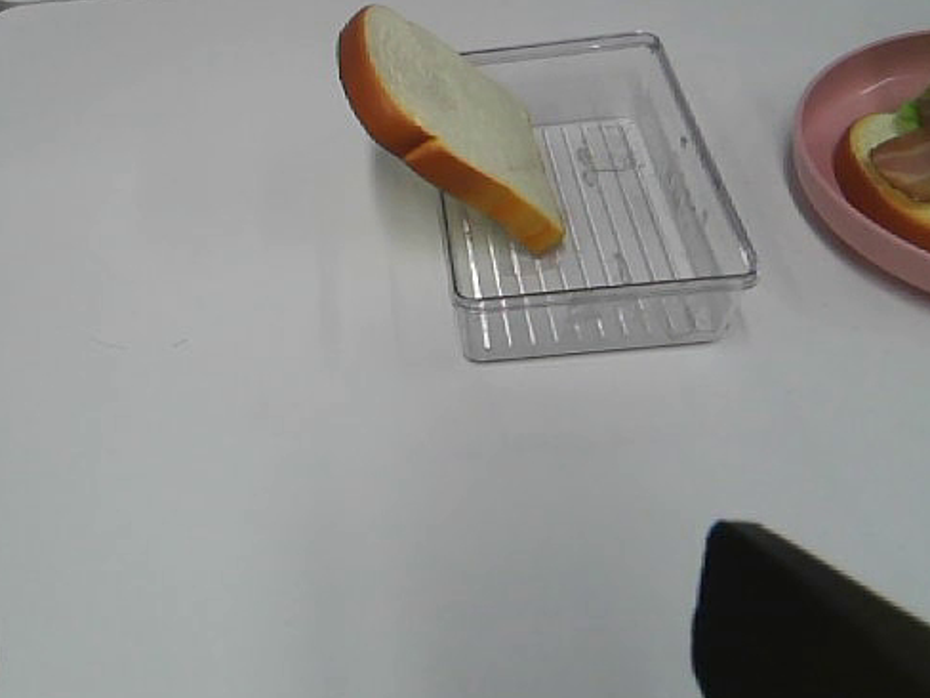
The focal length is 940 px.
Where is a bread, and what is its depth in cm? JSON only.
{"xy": [424, 102], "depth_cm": 44.2}
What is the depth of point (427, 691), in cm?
34.8
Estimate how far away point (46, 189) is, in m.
0.56
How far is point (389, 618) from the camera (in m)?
0.37
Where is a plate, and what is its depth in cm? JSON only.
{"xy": [871, 81], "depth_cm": 53.4}
